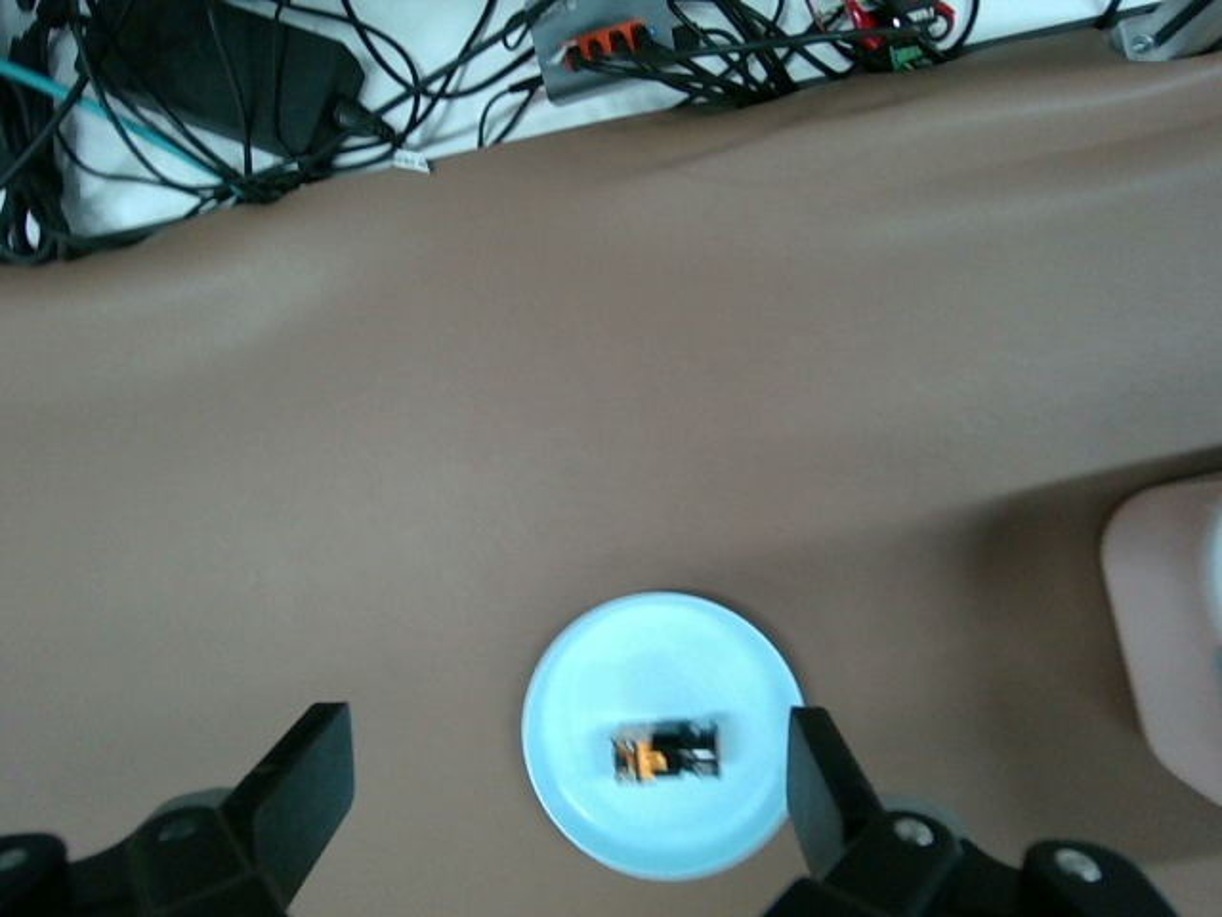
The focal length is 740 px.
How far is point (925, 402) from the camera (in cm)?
49.8
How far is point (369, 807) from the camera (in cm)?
51.0
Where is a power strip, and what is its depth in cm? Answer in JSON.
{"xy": [611, 37], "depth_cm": 49.8}
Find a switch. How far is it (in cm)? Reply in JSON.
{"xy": [667, 751], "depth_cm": 46.8}
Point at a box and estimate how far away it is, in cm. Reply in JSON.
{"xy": [1167, 631], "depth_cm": 40.3}
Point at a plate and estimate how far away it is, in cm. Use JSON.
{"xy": [590, 679], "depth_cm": 49.8}
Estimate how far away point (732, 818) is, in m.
0.489
